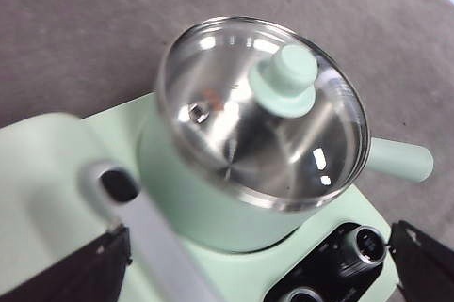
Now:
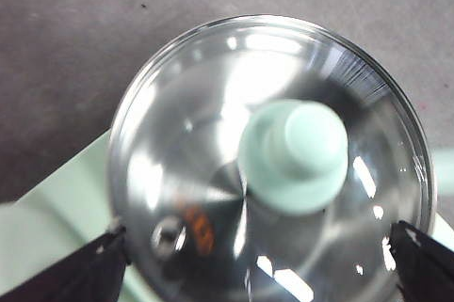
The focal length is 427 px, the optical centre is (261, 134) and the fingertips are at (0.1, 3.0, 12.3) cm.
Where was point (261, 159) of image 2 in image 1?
[261, 80]
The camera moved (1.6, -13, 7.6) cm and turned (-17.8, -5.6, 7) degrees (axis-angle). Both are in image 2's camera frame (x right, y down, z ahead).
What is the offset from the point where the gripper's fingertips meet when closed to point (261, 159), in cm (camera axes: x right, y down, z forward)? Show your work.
Same point in image 1: (261, 80)
Lens distortion: small
With the camera's turn undone = (261, 80) rotated by (17.8, 5.6, -7) degrees = (289, -68)
Disparity in y = -68 - 159 = -227 px
Pixels from centre = -68 - 134 = -202 px
Depth = (focal length * move down - pixels from centre * move ahead) / disparity = (427 * (-13) - (-202) * 7.6) / (-227) = (-5551 - (-1535.2)) / (-227) = -4015.8 / (-227) = 17.7 cm
Right of the camera = (x - centre x) * depth / focal length = (261 - 261) * 17.7 / 427 = 0.0 cm
Down from the camera = (y - centre y) * depth / focal length = (159 - 134) * 17.7 / 427 = 1.0 cm
From the fingertips = (right, down, depth) - fingertips = (0.0, 1.0, 17.7) - (0.1, 3.0, 12.3) = (-0.1, -2.0, 5.4) cm
Would the fingertips close on that exact spot? no
